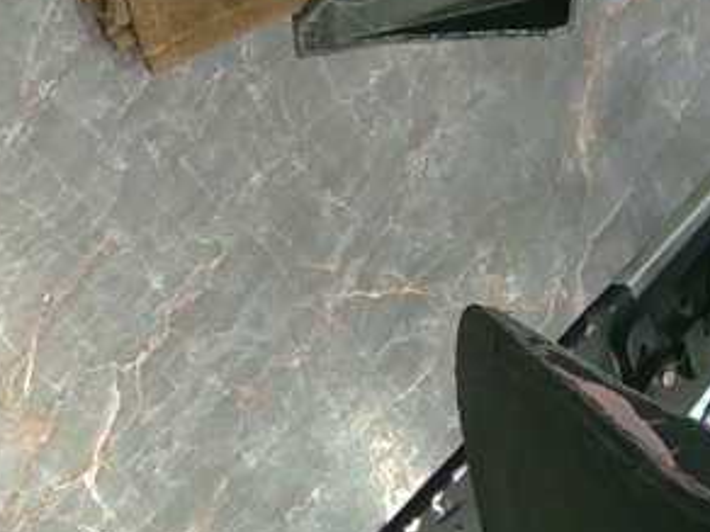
depth to point (470,351) - 14.6 cm
depth to point (511,180) - 47.7 cm
depth to point (545,74) - 48.8 cm
depth to point (696,341) - 56.2 cm
depth to point (149,129) - 34.6 cm
depth to point (373,406) - 43.2 cm
